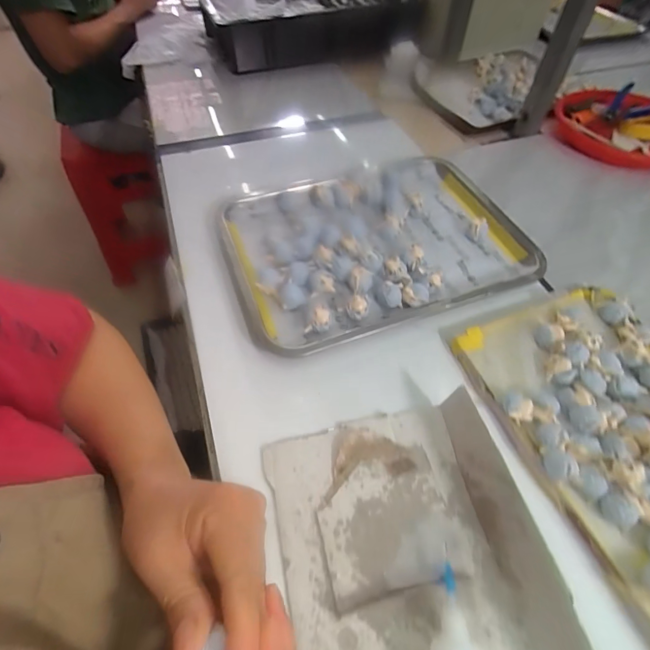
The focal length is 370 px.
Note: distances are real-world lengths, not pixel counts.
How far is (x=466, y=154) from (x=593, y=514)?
56.4 cm

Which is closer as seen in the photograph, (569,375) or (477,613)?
(477,613)

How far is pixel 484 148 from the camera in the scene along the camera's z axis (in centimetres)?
64.6

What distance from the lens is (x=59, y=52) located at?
0.858m

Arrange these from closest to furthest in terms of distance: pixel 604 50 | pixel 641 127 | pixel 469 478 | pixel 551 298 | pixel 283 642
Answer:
pixel 283 642
pixel 469 478
pixel 551 298
pixel 641 127
pixel 604 50

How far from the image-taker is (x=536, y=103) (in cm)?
61.1

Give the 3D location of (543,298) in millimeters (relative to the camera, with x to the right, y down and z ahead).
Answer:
(250, -31, 424)

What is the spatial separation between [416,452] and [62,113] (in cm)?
130.9

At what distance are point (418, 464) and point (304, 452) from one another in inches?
3.84

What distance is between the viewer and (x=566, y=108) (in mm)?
668

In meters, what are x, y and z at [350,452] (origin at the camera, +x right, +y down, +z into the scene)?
(0.022, 0.109, 0.318)

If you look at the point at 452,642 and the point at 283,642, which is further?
the point at 452,642

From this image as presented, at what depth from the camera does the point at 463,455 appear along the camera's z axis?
308mm

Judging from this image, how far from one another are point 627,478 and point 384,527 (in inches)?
7.38

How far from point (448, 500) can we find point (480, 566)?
0.154 ft

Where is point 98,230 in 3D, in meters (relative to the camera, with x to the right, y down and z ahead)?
(-0.979, -0.408, 1.610)

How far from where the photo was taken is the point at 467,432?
30.9 centimetres

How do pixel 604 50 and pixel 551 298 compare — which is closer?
pixel 551 298

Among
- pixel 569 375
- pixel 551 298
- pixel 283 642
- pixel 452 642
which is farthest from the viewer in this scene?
pixel 551 298

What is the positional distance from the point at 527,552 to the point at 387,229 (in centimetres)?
35.9

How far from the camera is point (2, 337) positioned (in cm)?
23.2

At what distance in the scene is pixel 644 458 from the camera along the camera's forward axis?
0.304 meters

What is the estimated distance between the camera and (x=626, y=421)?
1.070 feet
